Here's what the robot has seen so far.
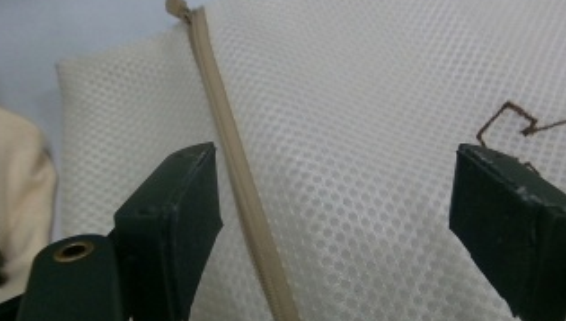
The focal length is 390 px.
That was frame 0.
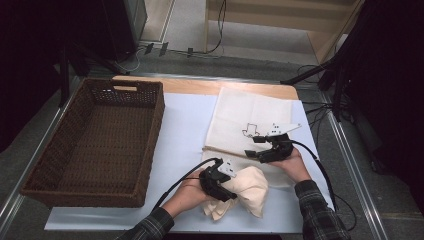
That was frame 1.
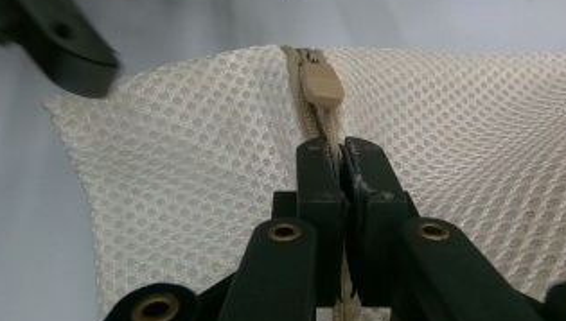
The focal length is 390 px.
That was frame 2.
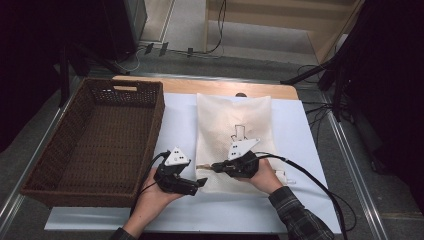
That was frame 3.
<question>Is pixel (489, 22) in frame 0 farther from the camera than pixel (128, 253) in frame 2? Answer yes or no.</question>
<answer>yes</answer>
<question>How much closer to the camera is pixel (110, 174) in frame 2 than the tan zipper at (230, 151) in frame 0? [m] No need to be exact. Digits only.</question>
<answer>0.04</answer>
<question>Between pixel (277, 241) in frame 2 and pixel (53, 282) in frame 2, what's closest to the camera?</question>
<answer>pixel (277, 241) in frame 2</answer>
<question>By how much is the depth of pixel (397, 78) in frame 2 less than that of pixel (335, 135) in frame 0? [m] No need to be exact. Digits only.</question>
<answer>0.02</answer>
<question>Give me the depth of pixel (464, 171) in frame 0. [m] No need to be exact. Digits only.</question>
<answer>0.09</answer>
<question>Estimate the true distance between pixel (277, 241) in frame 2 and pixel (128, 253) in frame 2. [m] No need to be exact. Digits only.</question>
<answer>0.07</answer>
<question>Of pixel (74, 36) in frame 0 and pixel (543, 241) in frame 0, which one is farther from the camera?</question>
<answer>pixel (74, 36) in frame 0</answer>
